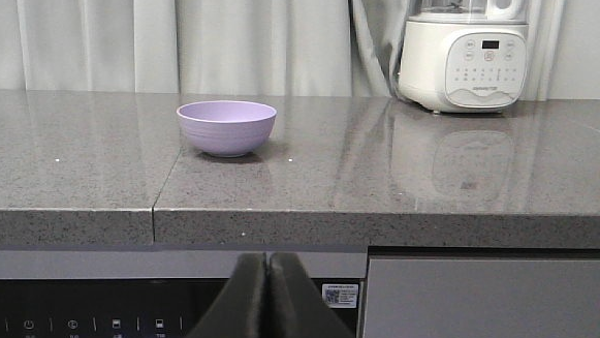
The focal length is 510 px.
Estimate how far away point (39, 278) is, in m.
0.557
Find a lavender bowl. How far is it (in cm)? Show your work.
Location: (229, 129)
Edges: (181, 128), (272, 128)
Apparent size = 272 − 181 = 91 px
Actual size ≈ 11.8 cm
Depth = focal length × actual size ÷ apparent size = 510 × 11.8 ÷ 91 = 66.1 cm
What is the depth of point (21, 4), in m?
1.064
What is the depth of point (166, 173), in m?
0.626
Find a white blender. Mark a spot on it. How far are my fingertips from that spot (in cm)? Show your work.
Where the fingertips would meet: at (270, 291), depth ≈ 12.0 cm
White blender: at (463, 62), depth ≈ 91.7 cm
Forward = object depth − fingertip depth = 91.7 − 12.0 = 79.7 cm
Right of the fingertips ≈ 34.1 cm
Down from the fingertips ≈ -20.7 cm
Total distance = √(forward² + right² + down²) = √(79.7² + 34.1² + (-20.7)²) = 89.1 cm
